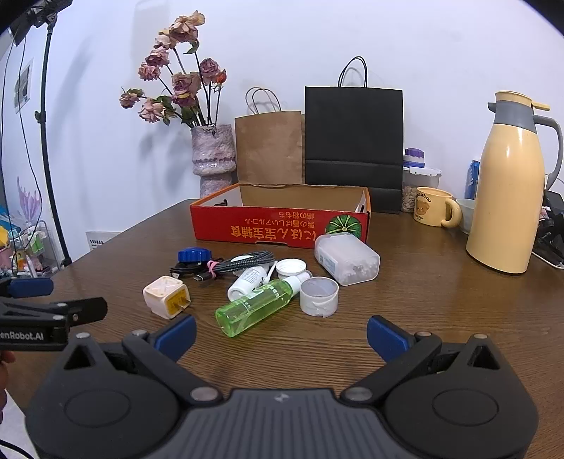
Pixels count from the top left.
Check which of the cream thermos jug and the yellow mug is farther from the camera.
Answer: yellow mug
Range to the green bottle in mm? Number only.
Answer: 271
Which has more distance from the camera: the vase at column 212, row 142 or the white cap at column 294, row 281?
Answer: vase
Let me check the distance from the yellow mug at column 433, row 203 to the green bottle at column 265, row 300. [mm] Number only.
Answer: 481
